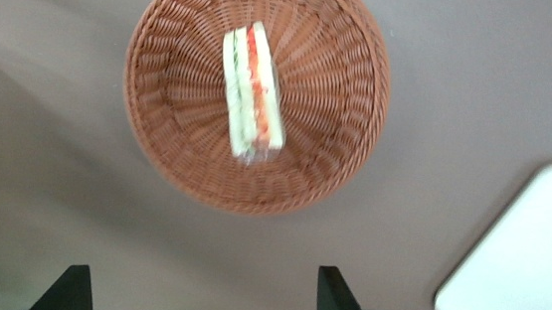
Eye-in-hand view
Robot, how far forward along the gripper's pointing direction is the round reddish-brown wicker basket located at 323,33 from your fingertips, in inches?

Roughly 11.7 inches

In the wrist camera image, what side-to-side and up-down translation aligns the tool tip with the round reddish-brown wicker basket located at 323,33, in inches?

4.4 inches to the right and 5.3 inches up

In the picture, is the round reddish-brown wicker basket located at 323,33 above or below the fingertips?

Above

